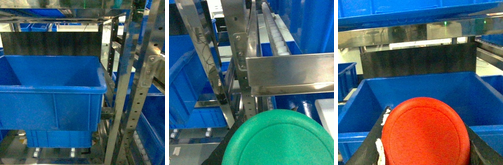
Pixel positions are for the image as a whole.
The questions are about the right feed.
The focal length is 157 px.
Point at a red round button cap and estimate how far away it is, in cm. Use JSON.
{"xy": [425, 132], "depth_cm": 6.7}
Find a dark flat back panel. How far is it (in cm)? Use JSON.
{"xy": [418, 60], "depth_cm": 62.4}
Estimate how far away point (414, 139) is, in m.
0.07
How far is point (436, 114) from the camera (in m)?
0.07
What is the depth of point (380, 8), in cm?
31.4
